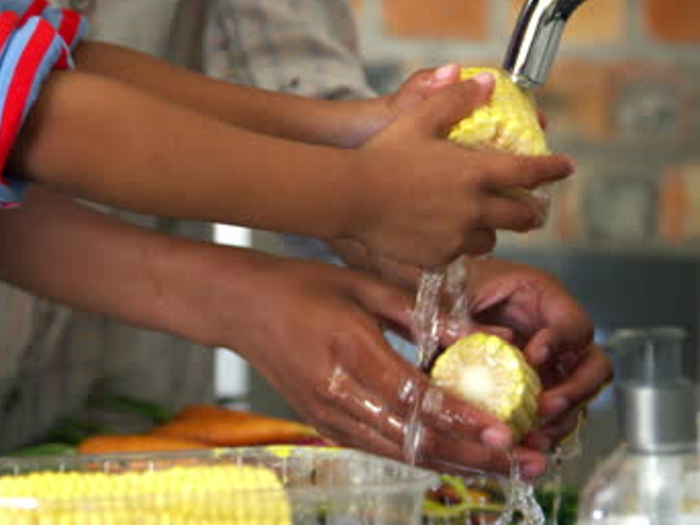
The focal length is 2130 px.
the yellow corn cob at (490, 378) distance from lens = 107.7cm
